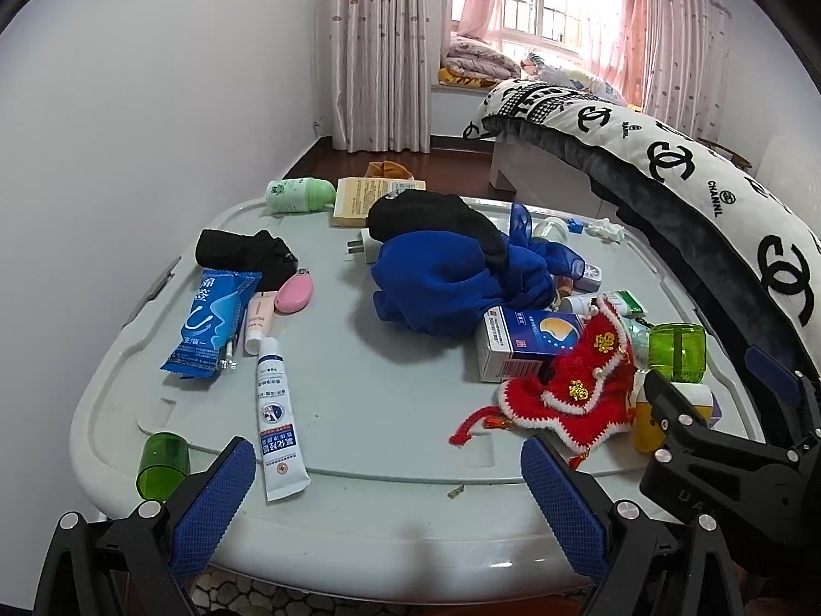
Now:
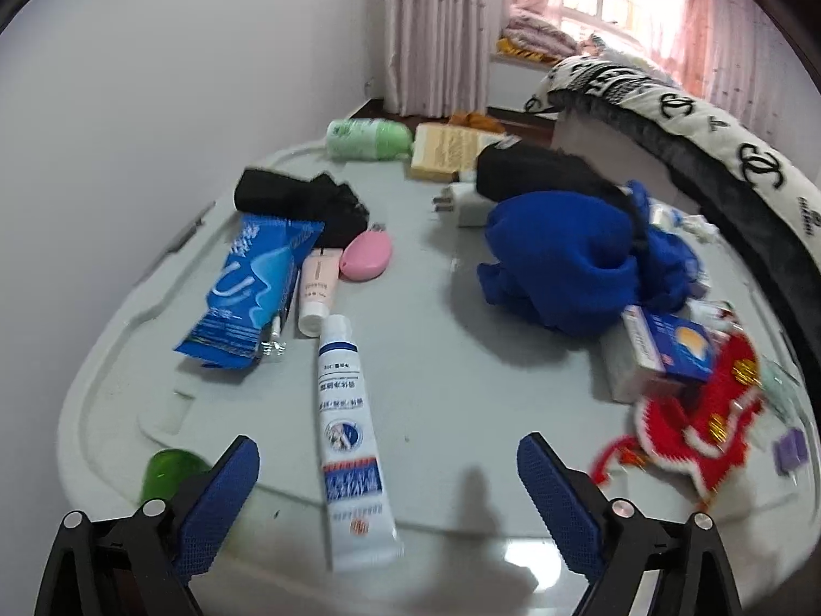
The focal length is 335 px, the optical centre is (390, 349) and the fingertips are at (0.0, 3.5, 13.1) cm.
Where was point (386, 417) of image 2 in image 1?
[303, 402]
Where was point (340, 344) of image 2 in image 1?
[271, 356]
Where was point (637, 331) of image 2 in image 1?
[495, 325]
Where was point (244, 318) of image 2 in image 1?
[207, 343]
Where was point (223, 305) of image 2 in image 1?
[192, 335]
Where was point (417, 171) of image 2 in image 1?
[338, 220]
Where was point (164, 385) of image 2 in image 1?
[153, 395]
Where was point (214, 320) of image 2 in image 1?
[187, 346]
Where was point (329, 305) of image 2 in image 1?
[266, 332]
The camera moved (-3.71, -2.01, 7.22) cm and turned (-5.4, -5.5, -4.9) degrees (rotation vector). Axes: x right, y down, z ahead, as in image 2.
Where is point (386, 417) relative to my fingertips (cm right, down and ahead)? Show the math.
Match in image 1: (303, 402)
Lens distortion: small
Corrected for the turn = (303, 402) rotated by (5.4, 5.5, 4.9) degrees = (334, 363)
Parallax in y = 363 − 417 = -54 px
Pixels from centre = 363 − 349 = 14 px
Depth = (focal length × move down − pixels from centre × move ahead) / parallax = (335 × (-2.01) − 14 × 7.22) / (-54) = (-673.35 − 101.08) / (-54) = -774.43 / (-54) = 14.3 cm
Right of the camera = (x − centre x) × depth / focal length = (386 − 390) × 14.3 / 335 = -0.2 cm
Down from the camera = (y − centre y) × depth / focal length = (417 − 349) × 14.3 / 335 = 2.9 cm
Offset = (right, down, depth) − fingertips = (-0.2, 2.9, 14.3) − (0.0, 3.5, 13.1) = (-0.2, -0.6, 1.2) cm
Between the fingers? maybe
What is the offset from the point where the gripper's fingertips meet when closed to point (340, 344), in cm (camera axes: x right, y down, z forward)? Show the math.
Match in image 1: (271, 356)
Lens distortion: too large to triangulate
Depth by eye ≈ 15.8 cm
Right of the camera = (x − centre x) × depth / focal length = (340 − 390) × 15.8 / 335 = -2.4 cm
Down from the camera = (y − centre y) × depth / focal length = (344 − 349) × 15.8 / 335 = -0.2 cm
Offset = (right, down, depth) − fingertips = (-2.4, -0.2, 15.8) − (0.0, 3.5, 13.1) = (-2.4, -3.7, 2.7) cm
Between the fingers? no
